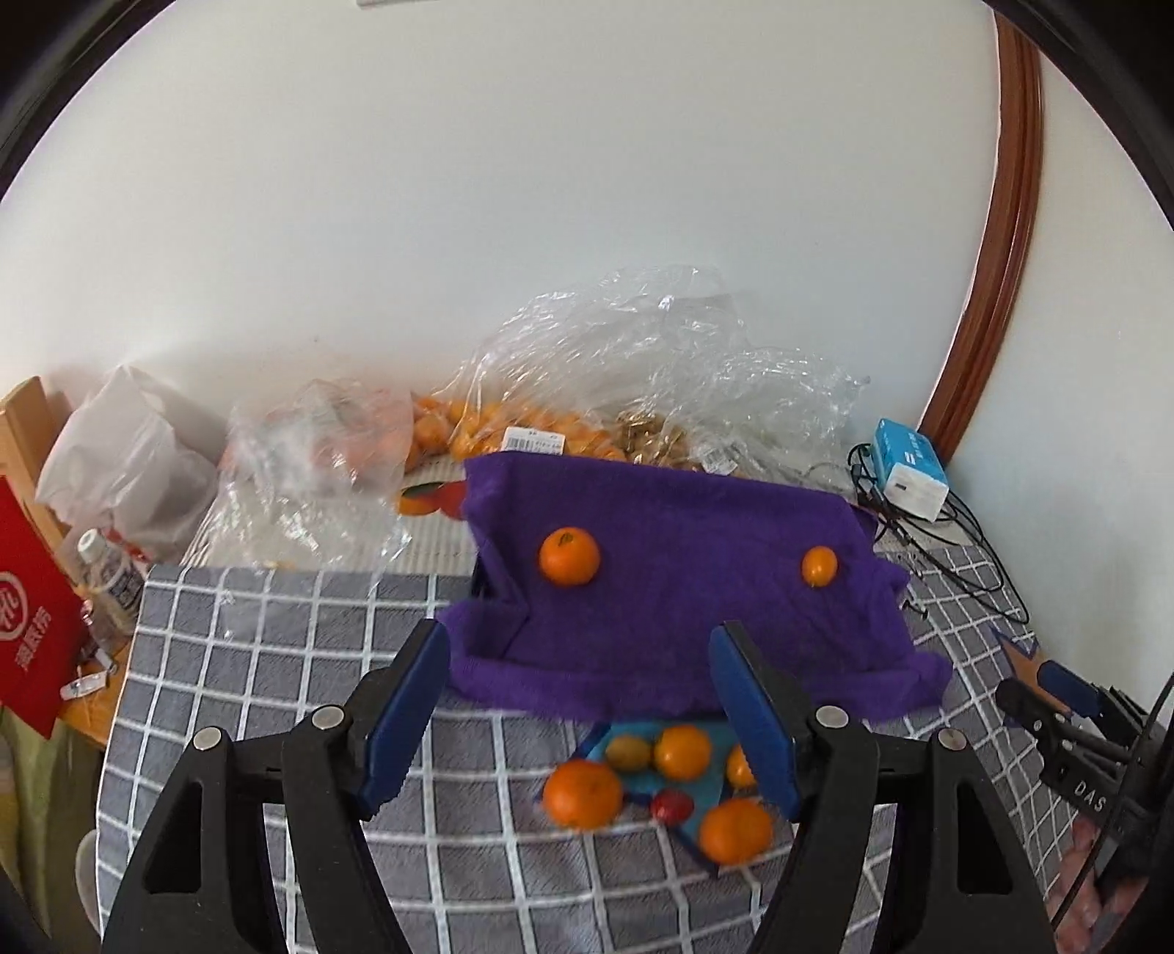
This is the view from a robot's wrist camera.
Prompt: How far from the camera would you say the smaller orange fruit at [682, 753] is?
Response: 216 millimetres

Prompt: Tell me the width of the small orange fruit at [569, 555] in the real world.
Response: 42 millimetres

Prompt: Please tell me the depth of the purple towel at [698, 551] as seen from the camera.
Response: 363 millimetres

